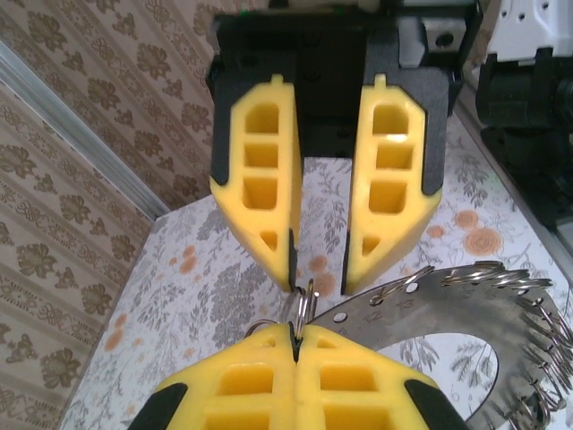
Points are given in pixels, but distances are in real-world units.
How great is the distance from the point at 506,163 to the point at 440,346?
0.253m

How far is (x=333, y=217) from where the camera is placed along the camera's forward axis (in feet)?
1.821

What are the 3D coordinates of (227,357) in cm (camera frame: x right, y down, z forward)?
(-1.3, 3.0, 7.4)

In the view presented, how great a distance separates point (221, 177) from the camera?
0.107 m

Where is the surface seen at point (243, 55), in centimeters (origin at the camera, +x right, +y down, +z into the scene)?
(-1.6, -5.5, 12.0)

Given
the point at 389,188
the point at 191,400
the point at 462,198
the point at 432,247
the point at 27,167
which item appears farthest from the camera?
the point at 27,167

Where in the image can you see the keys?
[537, 313]

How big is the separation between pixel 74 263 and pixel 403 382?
77.2 centimetres

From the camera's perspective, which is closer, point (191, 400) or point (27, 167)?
point (191, 400)

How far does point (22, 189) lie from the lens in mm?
646

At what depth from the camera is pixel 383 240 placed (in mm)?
99

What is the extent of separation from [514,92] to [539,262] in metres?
0.174

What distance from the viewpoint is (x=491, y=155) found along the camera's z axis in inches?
18.75

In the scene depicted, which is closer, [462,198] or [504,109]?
[504,109]

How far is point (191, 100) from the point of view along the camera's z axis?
725 mm

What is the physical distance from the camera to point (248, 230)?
0.104 m

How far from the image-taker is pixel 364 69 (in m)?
0.109

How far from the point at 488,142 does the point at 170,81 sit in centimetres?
58.6
